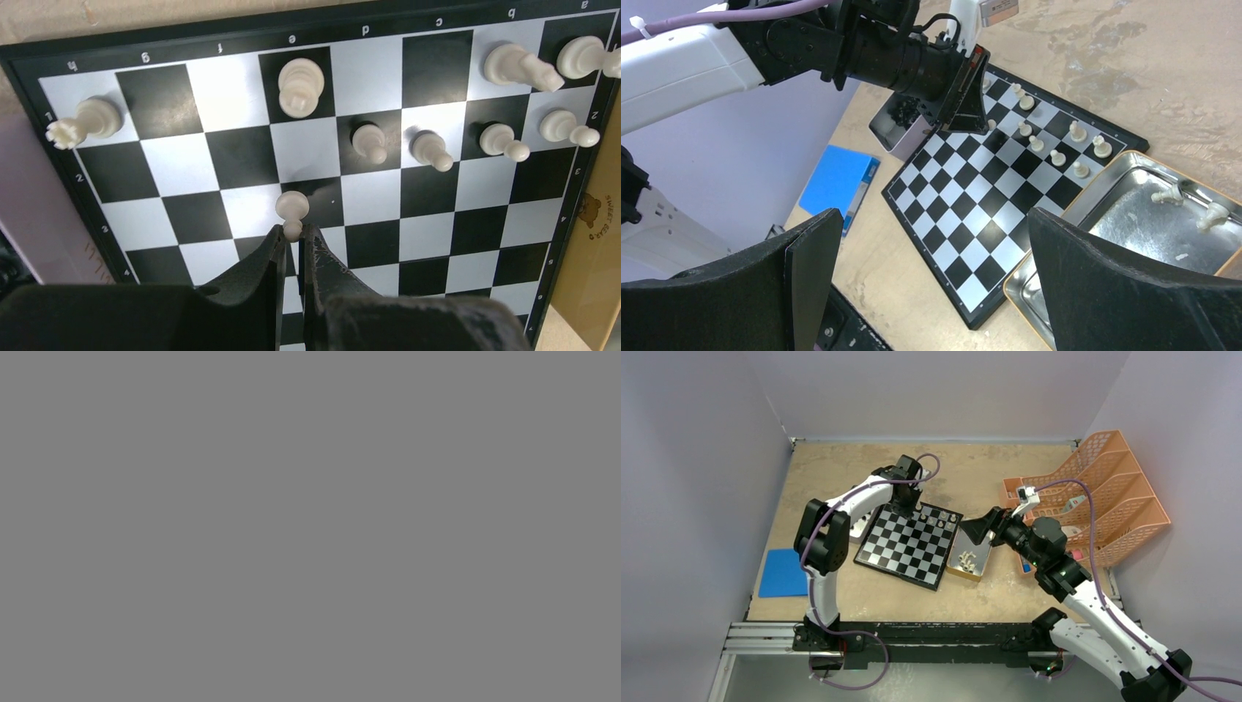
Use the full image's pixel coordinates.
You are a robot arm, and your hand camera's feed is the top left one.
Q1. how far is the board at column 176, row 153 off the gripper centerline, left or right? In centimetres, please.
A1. left by 6.0 cm

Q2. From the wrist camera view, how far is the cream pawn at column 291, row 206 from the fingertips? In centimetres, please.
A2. roughly 1.3 cm

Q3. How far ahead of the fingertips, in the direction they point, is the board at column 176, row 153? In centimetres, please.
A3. roughly 3.1 cm

